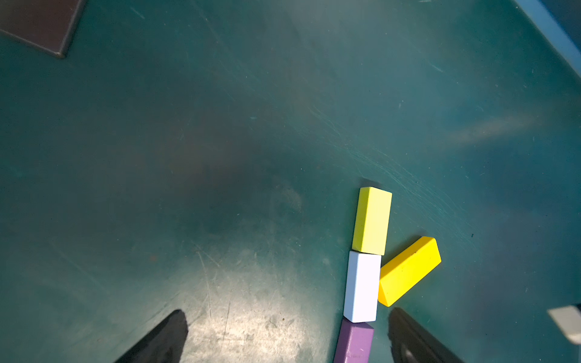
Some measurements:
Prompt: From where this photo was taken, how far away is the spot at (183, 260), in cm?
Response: 14.9 centimetres.

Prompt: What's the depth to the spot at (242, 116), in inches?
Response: 6.5 inches.

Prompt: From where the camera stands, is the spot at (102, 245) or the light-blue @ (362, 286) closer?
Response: The spot at (102, 245).

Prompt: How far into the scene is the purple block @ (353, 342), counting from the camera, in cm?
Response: 18.6 centimetres.

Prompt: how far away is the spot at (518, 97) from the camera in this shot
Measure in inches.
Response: 12.7 inches.

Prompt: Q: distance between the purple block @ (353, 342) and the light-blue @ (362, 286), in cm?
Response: 4.7 centimetres.

